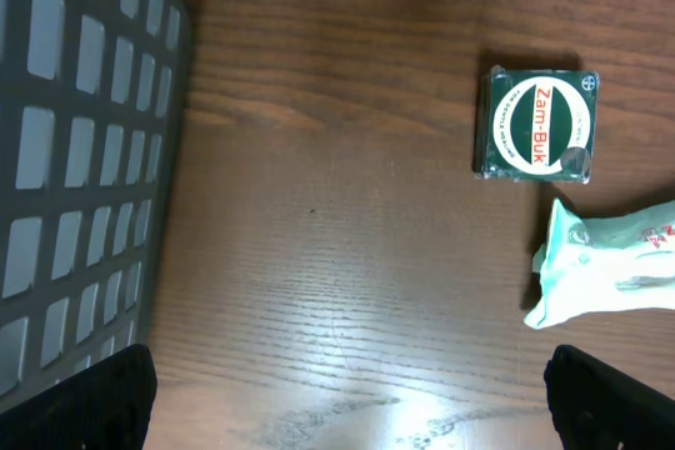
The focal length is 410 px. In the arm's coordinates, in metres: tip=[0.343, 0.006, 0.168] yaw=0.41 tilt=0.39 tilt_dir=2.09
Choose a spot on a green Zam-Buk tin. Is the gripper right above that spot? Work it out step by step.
Green Zam-Buk tin: at (539, 123)
Going straight down, the gripper lands at: (357, 258)
Gap right in the image ≈ 0.104 m
Gap up in the image ≈ 0.084 m
Image right, in the arm's axes = (cos(yaw), sin(yaw)) = (cos(0.41), sin(0.41)) = (0.917, 0.399)
Image up, in the arm's axes = (-sin(yaw), cos(yaw)) = (-0.399, 0.917)
Move = gap right * image right + gap up * image up = 0.104 * (0.917, 0.399) + 0.084 * (-0.399, 0.917) = (0.062, 0.119) m
Goal = tip + move = (0.343, 0.006) + (0.062, 0.119) = (0.405, 0.125) m
Distance to move = sqrt(0.062^2 + 0.119^2) = 0.134 m
Lined up (within 0.02 m)? 0.134 >= 0.02, so no
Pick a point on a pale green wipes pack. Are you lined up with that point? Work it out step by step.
Pale green wipes pack: at (638, 255)
Going straight down, the gripper lands at: (357, 258)
Gap right in the image ≈ 0.157 m
Gap up in the image ≈ 0.010 m
Image right, in the arm's axes = (cos(yaw), sin(yaw)) = (cos(0.41), sin(0.41)) = (0.917, 0.399)
Image up, in the arm's axes = (-sin(yaw), cos(yaw)) = (-0.399, 0.917)
Move = gap right * image right + gap up * image up = 0.157 * (0.917, 0.399) + 0.010 * (-0.399, 0.917) = (0.140, 0.072) m
Goal = tip + move = (0.343, 0.006) + (0.140, 0.072) = (0.483, 0.078) m
Distance to move = sqrt(0.140^2 + 0.072^2) = 0.157 m
Lined up (within 0.02 m)? 0.157 >= 0.02, so no
